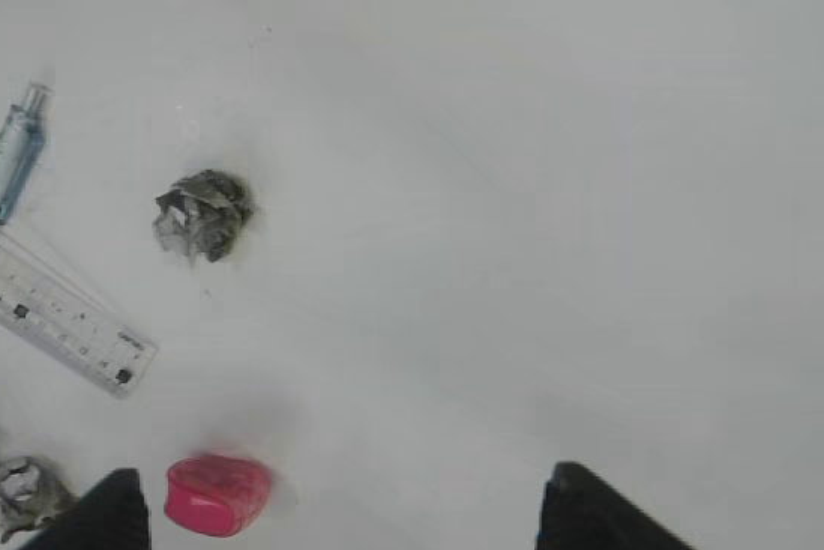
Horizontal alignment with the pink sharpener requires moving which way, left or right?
left
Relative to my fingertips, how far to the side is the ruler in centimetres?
12.2 centimetres to the left
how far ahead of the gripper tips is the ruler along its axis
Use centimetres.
19.5 centimetres
